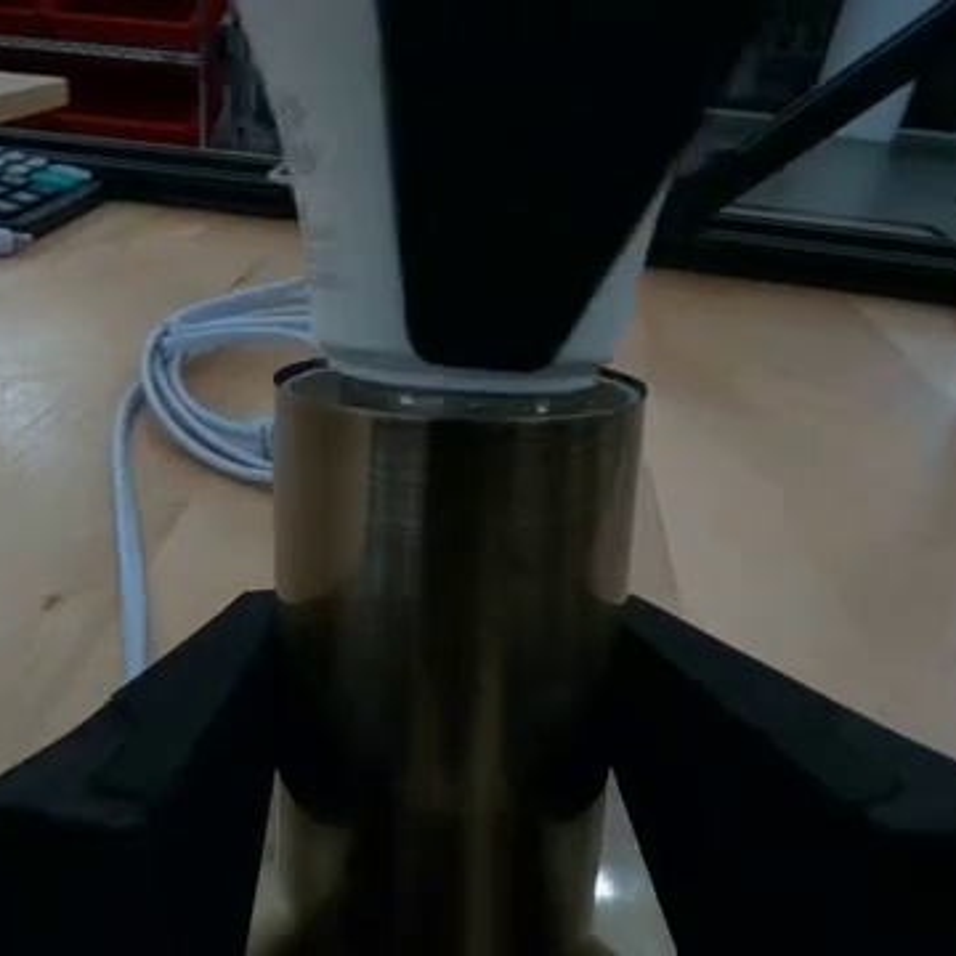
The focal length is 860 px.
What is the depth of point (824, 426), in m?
0.31
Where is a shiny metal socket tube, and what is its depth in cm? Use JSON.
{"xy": [455, 495], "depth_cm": 7.5}
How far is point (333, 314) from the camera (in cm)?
7.5
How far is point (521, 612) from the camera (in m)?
0.08
